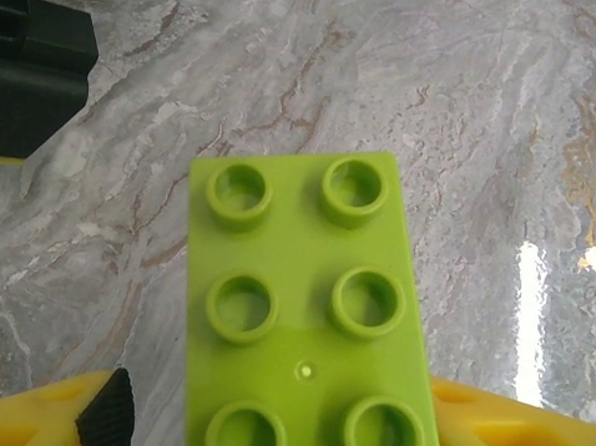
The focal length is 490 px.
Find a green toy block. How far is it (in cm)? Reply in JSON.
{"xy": [311, 416], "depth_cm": 5.9}
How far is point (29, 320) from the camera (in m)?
0.177
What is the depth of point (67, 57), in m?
0.138
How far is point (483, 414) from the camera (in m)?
0.071
